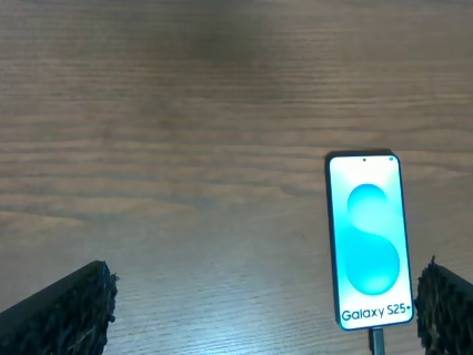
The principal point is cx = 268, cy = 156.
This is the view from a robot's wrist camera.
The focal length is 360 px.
### What is the 3D position of the phone relative to the camera, given as x, y, z in centimetres with axes x forward, y left, z up?
(34.1, -8.9, -1.6)

